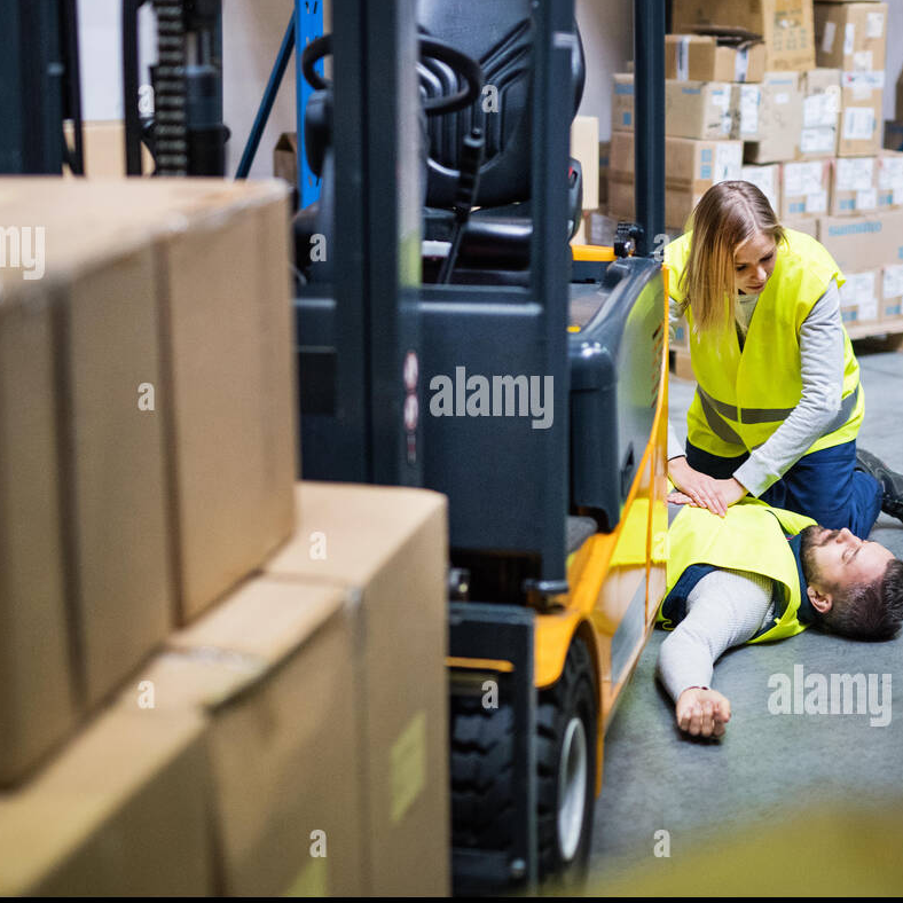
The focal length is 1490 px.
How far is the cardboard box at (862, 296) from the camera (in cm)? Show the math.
Opposite edges: (860, 272), (860, 323)
Actual size ~ 29.3 cm
Size in the image = 323 - 272 = 51 px
Depth = focal length * actual size / size in the image = 1490 * 29.3 / 51 = 856.0 cm
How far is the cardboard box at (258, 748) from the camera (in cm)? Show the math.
Opposite edges: (255, 577), (255, 897)
Actual size ~ 34.8 cm
Size in the image = 897 - 577 = 320 px
Depth = focal length * actual size / size in the image = 1490 * 34.8 / 320 = 162.0 cm
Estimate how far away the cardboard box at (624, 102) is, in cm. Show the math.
Opposite edges: (623, 72), (623, 131)
Actual size ~ 34.1 cm
Size in the image = 131 - 72 = 59 px
Depth = focal length * actual size / size in the image = 1490 * 34.1 / 59 = 861.2 cm
